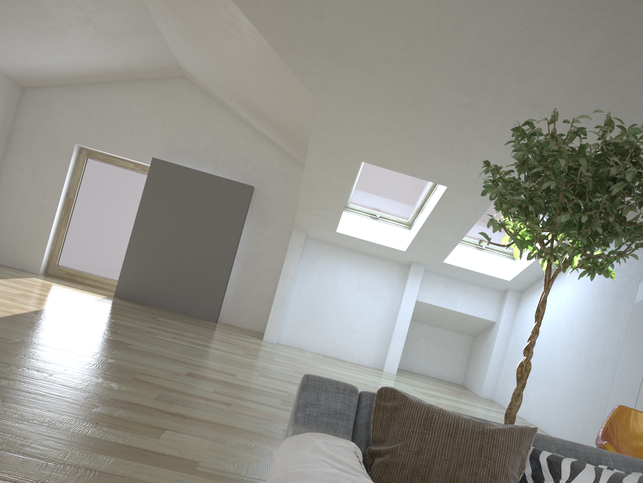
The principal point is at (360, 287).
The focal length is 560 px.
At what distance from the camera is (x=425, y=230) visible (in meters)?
7.48

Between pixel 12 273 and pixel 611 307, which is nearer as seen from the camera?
pixel 611 307

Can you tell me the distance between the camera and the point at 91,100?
888cm

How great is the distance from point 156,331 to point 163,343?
758 mm

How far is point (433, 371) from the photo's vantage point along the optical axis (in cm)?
948

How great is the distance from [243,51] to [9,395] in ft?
13.5

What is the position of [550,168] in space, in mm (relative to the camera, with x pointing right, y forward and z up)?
(754, 2209, 471)

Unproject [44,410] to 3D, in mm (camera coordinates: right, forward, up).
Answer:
(-1626, 2875, -631)

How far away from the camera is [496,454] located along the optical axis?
1.72 metres

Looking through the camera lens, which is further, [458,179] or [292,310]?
[292,310]

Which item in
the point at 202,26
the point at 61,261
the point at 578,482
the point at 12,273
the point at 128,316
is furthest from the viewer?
the point at 61,261

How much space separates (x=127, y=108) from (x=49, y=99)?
1203mm

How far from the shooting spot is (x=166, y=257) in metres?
8.71

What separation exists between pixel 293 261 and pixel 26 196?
14.6ft

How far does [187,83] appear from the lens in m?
9.03

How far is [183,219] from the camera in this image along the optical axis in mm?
8735

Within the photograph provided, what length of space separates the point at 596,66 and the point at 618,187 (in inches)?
115

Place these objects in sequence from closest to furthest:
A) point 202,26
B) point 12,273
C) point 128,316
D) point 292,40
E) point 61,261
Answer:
1. point 292,40
2. point 202,26
3. point 128,316
4. point 12,273
5. point 61,261

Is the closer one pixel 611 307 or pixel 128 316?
pixel 611 307

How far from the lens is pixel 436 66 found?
4.84 metres

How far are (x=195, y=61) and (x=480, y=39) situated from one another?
4.60 metres

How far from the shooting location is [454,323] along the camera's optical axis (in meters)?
9.15

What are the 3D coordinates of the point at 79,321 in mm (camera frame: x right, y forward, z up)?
(-2872, 5704, -340)
